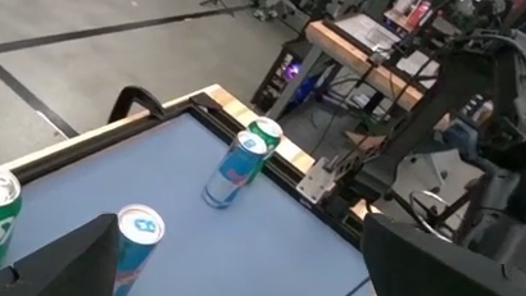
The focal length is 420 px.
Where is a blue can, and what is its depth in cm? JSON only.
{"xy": [245, 155], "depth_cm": 64.9}
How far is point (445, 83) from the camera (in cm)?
60.7
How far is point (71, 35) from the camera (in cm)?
239.9
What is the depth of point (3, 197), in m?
0.397
